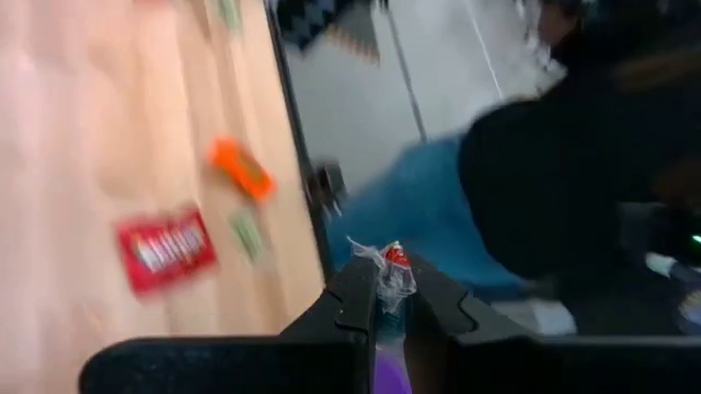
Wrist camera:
Work out how far the wrapped candy at 393,273 is from the camera's viewpoint. (in centimetres) Round it. Number only.
Answer:
9
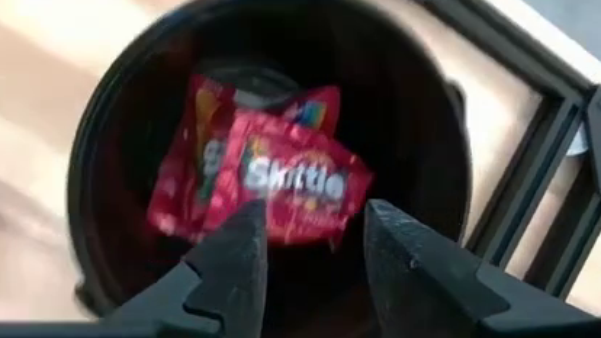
Work out how far the spot at pixel 568,301 is from the camera's viewpoint. (in centimetres) Round it. Number only.
Answer:
35
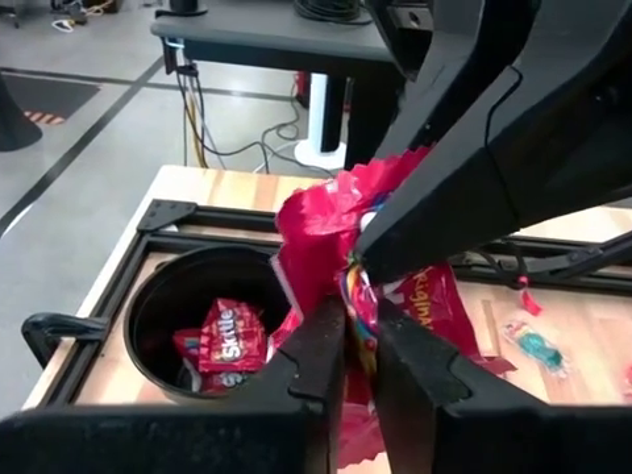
Work out how far the spot at pixel 298,340 is from the camera's viewpoint. (in centimetres) Round it. Number only.
Answer:
8
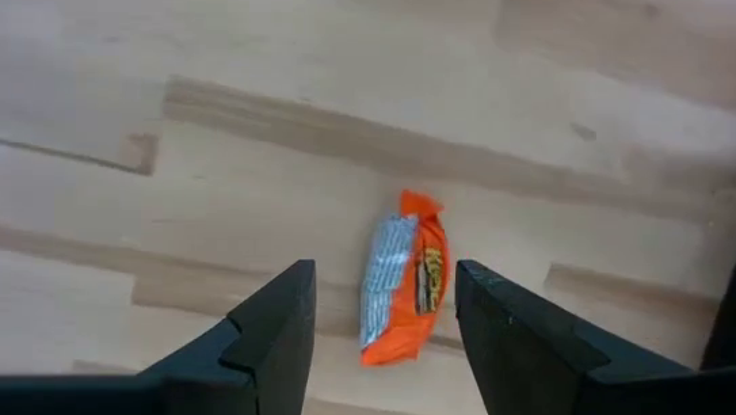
Work out how far the spot at pixel 397,318 is from the camera's viewpoint. (in centimetres) Round it. Number only.
Answer:
19
